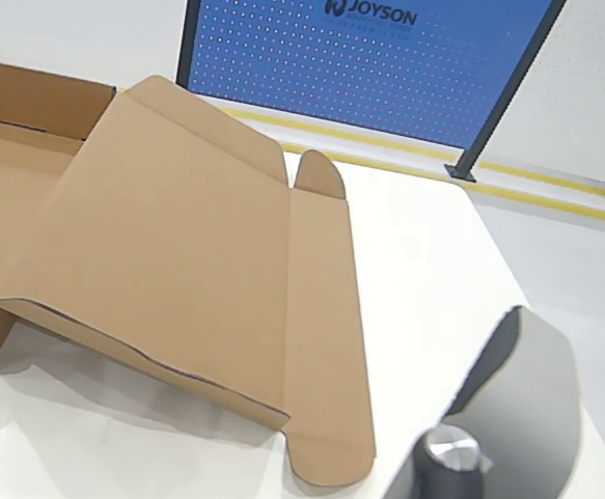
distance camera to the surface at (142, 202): 15 in
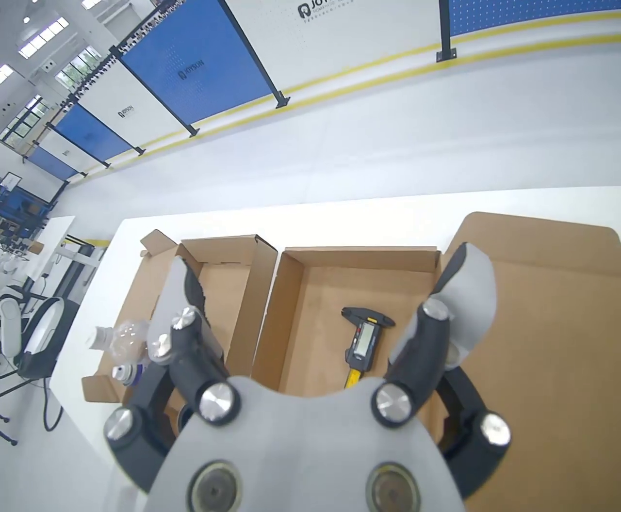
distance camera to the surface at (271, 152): 81 in
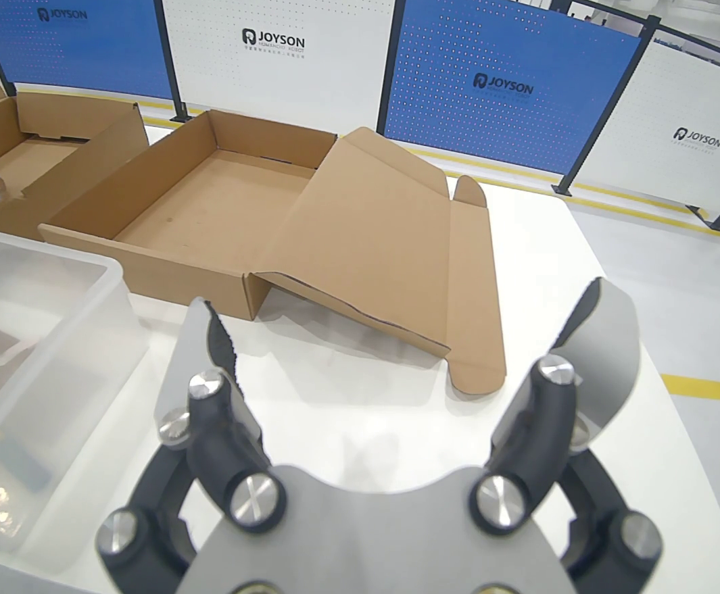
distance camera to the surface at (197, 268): 12 in
